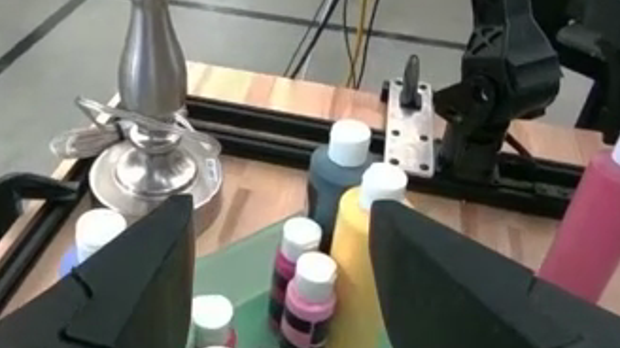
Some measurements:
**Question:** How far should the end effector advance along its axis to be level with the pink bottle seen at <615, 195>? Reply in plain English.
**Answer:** Measured along the approach axis, the fingertips are short of the pink bottle seen at <615, 195> by 30.4 cm.

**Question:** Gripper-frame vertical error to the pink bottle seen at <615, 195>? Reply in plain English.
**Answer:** In the gripper's frame, the vertical correction needed to align with the pink bottle seen at <615, 195> is 15.2 cm down.

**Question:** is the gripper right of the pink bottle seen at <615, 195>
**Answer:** no

